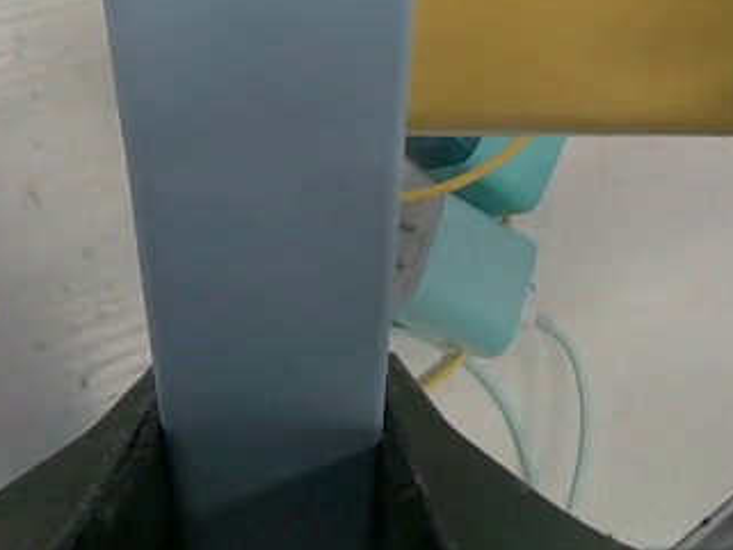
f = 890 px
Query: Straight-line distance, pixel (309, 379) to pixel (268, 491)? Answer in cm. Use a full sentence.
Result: The actual distance between pixel (309, 379) and pixel (268, 491) is close to 1.9 centimetres.
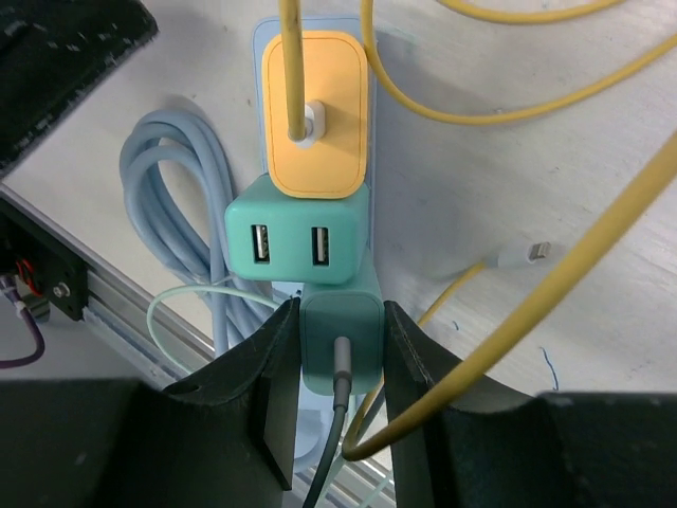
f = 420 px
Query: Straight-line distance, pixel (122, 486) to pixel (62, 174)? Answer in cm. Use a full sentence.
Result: The actual distance between pixel (122, 486) and pixel (62, 174) is close to 34.4 centimetres.
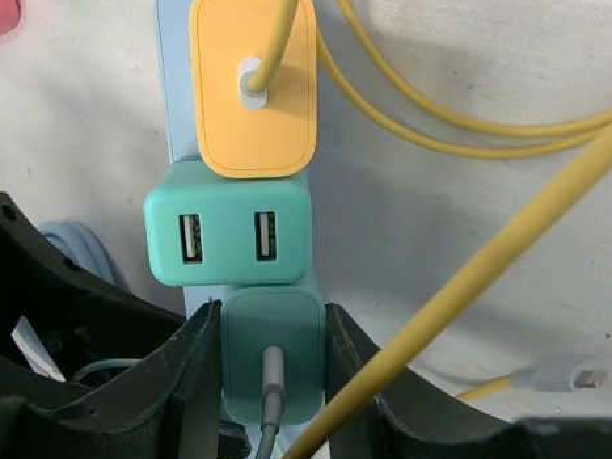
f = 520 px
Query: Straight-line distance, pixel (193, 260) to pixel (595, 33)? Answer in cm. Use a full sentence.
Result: The actual distance between pixel (193, 260) and pixel (595, 33) is close to 11.5 centimetres.
